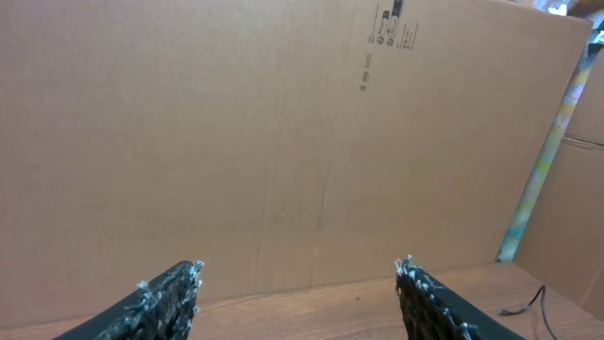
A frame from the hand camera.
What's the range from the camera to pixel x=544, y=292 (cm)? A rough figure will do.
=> around 89 centimeters
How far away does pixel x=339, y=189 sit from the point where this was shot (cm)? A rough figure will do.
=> around 73 centimeters
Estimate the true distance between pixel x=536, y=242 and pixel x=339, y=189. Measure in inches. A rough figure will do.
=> around 28 inches
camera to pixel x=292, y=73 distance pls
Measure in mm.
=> around 611 millimeters
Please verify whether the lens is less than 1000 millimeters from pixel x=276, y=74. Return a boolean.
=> true
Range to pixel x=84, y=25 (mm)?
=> around 482 millimeters
